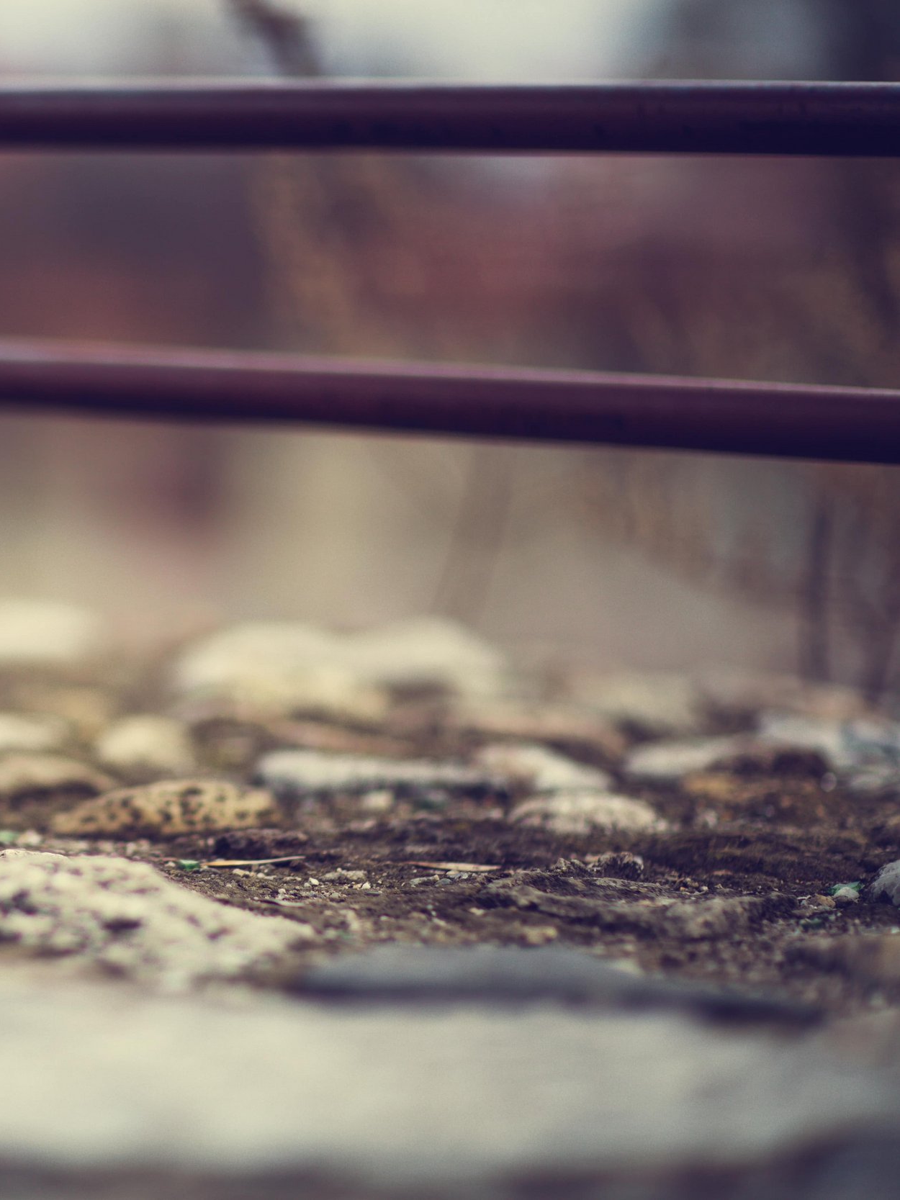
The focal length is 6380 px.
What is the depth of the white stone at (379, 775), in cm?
306.6
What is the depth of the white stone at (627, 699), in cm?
336.1
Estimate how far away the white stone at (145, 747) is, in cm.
317.7
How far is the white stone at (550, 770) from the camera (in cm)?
309.8
